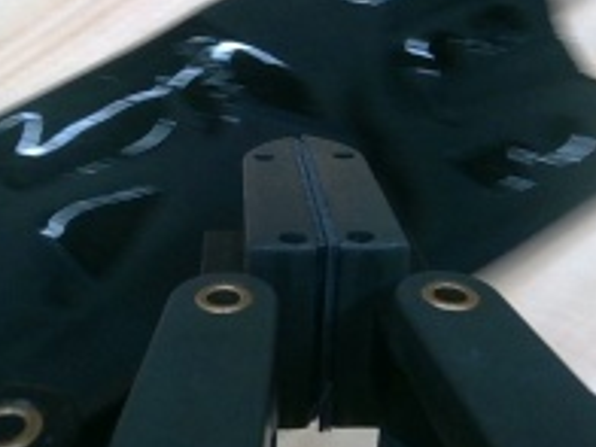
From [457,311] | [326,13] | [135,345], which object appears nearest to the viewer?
[457,311]

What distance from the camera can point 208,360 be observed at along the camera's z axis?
66 millimetres

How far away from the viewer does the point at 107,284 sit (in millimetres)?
139

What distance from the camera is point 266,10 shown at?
166 millimetres

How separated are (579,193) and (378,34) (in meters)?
0.058

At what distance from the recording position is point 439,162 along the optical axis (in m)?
0.147

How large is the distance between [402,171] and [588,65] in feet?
0.214

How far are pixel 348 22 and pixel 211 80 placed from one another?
3.6cm

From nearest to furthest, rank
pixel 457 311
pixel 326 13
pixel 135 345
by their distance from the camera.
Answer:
pixel 457 311
pixel 135 345
pixel 326 13

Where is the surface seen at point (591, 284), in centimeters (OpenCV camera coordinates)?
(6.5, 1.3, 15.0)

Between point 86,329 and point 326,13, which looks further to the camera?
point 326,13

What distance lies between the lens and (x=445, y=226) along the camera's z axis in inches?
5.62

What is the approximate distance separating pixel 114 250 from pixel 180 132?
3.3cm

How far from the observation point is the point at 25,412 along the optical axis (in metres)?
0.061

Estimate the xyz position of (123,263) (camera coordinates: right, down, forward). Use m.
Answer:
(-0.038, 0.009, 0.142)

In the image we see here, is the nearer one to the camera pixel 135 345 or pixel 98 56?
pixel 135 345

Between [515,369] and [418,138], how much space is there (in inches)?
3.55

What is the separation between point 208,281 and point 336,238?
0.017 m

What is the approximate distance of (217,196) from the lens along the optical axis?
0.486 feet

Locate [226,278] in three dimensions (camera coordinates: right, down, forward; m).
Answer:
(-0.009, 0.007, 0.082)

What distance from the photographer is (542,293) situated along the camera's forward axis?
15.0 centimetres

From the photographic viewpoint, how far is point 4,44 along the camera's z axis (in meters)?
0.181
